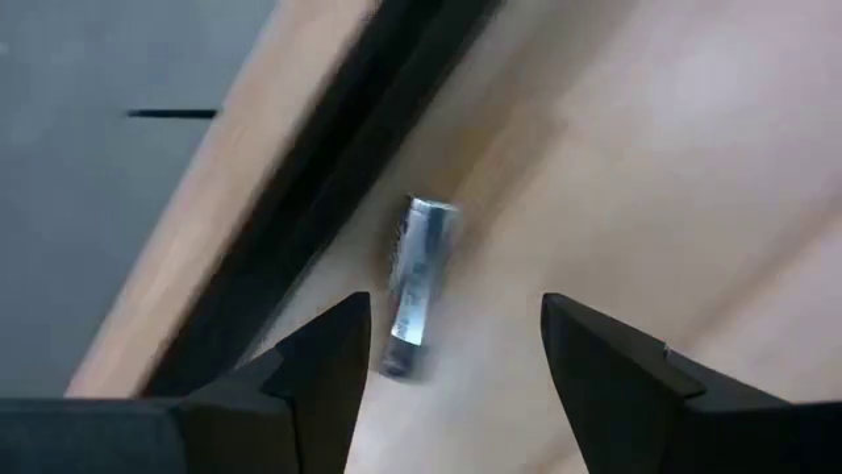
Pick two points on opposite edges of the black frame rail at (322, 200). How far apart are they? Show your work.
Actual span ≈ 2.1 cm
Edges: (278, 169), (348, 218)
Span in the image = √((348 − 278)² + (218 − 169)²) = 85 px
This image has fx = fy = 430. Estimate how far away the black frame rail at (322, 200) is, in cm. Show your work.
Distance = focal length × actual span ÷ span in the image = 430 × 2.1 ÷ 85 = 10.6 cm
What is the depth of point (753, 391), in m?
0.061
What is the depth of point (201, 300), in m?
0.109
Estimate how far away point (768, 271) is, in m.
0.101
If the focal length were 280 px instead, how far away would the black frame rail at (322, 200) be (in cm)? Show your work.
Distance = focal length × actual span ÷ span in the image = 280 × 2.1 ÷ 85 = 6.9 cm
